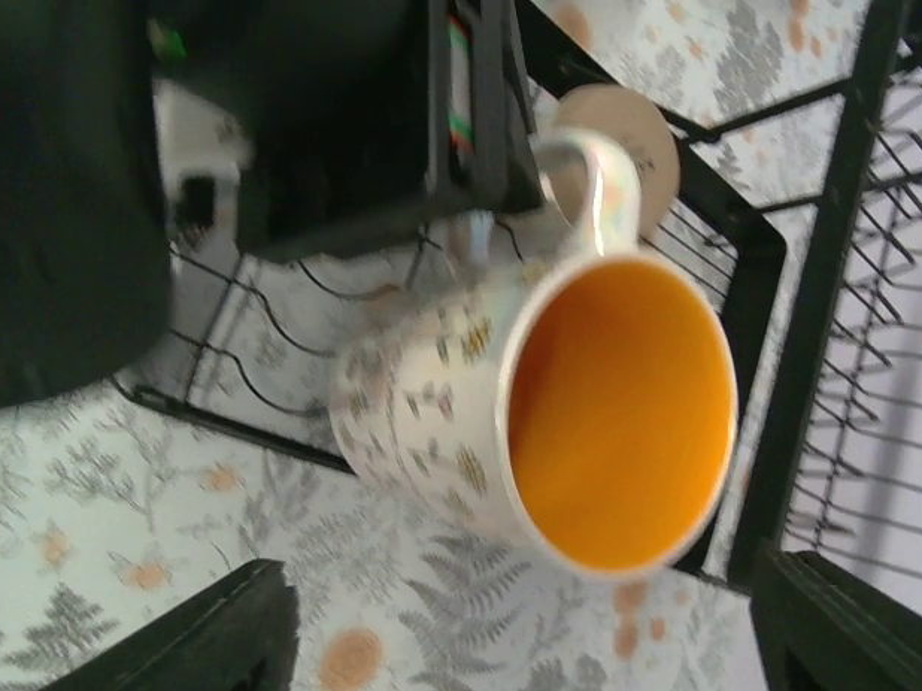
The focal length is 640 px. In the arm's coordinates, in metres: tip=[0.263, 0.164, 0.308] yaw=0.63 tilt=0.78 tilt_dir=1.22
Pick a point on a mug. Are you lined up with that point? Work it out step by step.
Mug: pixel (533, 406)
Spot straight below the gripper: (197, 424)
Gap right in the image ≈ 0.098 m
Gap up in the image ≈ 0.011 m
Image right, in the arm's axes = (cos(yaw), sin(yaw)) = (cos(0.63), sin(0.63)) = (0.808, 0.589)
Image up, in the arm's axes = (-sin(yaw), cos(yaw)) = (-0.589, 0.808)
Move = gap right × image right + gap up × image up = 0.098 × (0.808, 0.589) + 0.011 × (-0.589, 0.808) = (0.073, 0.067) m
New position = tip + move = (0.263, 0.164) + (0.073, 0.067) = (0.336, 0.231) m
Length of the move = √(0.073² + 0.067²) = 0.099 m
Lined up (within 0.02 m)? 0.099 ≥ 0.02, so no
